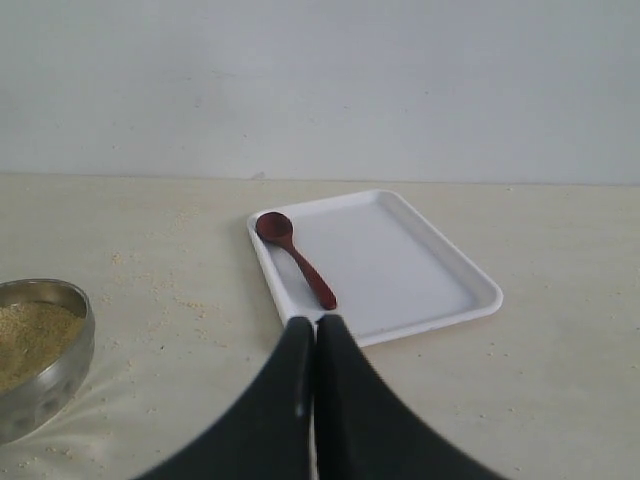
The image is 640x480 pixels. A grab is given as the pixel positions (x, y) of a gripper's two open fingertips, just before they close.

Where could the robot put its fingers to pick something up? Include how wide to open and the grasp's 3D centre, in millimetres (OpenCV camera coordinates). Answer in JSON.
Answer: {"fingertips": [[249, 264], [305, 252]], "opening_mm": 61, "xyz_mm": [-43, 42, 525]}

